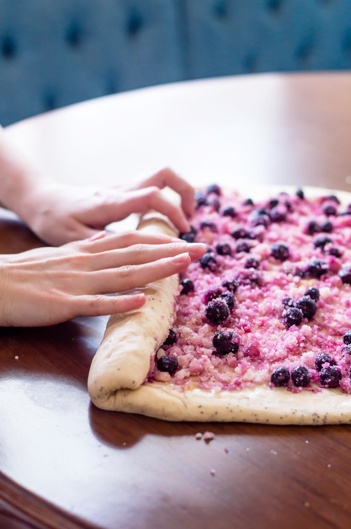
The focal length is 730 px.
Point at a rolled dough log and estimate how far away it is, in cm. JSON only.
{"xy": [133, 333], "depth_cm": 49.7}
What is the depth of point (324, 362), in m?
0.498
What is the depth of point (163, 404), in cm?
47.4
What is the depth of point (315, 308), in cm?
54.1
